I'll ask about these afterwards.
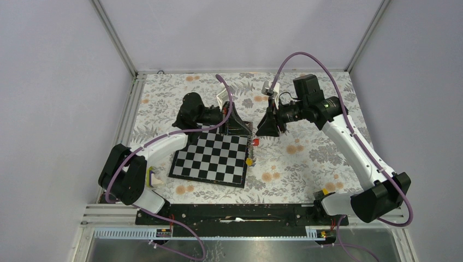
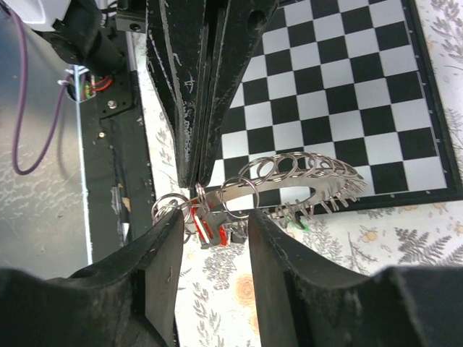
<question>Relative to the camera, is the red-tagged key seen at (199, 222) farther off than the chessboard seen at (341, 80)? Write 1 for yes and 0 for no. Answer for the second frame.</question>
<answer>0</answer>
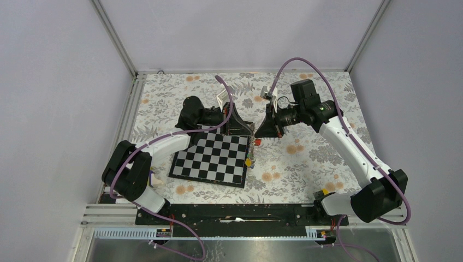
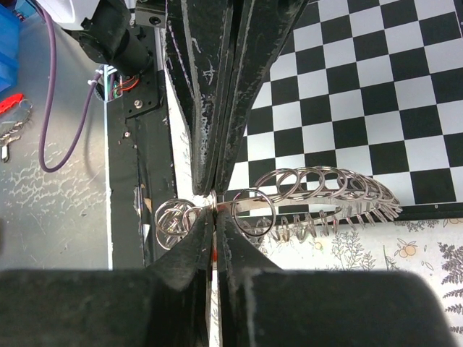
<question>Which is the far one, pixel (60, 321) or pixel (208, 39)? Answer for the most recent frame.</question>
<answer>pixel (208, 39)</answer>
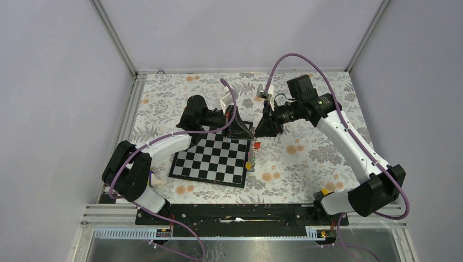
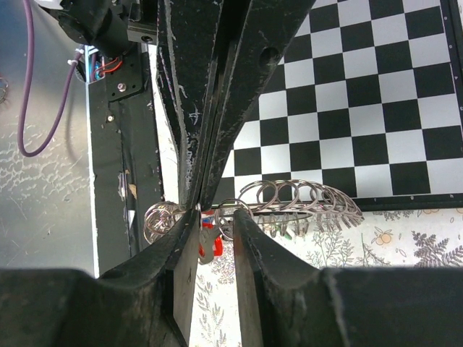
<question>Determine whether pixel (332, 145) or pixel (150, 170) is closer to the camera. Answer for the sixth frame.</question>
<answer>pixel (332, 145)</answer>
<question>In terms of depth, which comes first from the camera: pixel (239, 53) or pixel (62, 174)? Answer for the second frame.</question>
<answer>pixel (239, 53)</answer>
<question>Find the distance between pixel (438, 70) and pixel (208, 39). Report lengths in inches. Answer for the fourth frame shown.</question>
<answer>13.4</answer>
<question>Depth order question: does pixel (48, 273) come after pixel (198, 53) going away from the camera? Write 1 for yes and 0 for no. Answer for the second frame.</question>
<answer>1</answer>
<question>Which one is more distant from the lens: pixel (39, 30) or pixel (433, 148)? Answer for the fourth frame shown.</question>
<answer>pixel (39, 30)</answer>
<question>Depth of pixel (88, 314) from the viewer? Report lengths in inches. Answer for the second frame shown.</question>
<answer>1.9</answer>
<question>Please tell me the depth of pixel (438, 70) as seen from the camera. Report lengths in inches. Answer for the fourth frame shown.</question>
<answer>13.8</answer>
